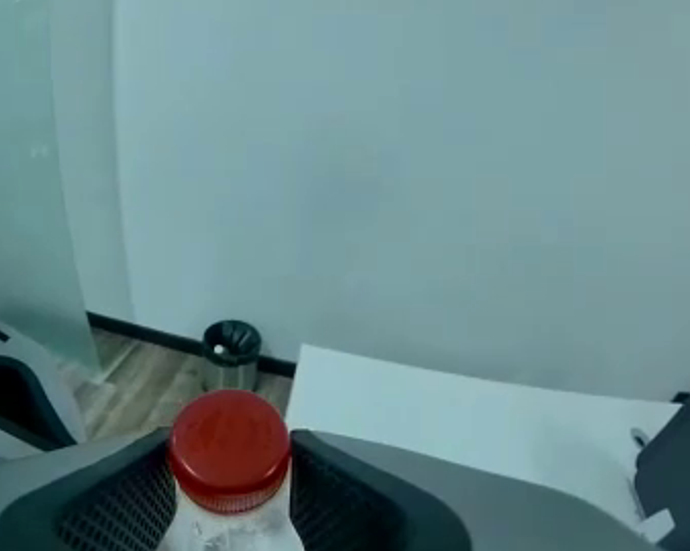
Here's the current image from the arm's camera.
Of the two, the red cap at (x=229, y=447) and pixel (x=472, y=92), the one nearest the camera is the red cap at (x=229, y=447).
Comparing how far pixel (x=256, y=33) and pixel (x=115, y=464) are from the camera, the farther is pixel (x=256, y=33).
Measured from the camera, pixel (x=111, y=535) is 5 centimeters away.
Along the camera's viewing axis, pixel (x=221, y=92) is 89 centimeters out.
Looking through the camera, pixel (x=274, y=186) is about 105 centimeters away.
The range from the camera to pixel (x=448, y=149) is 102 centimeters.
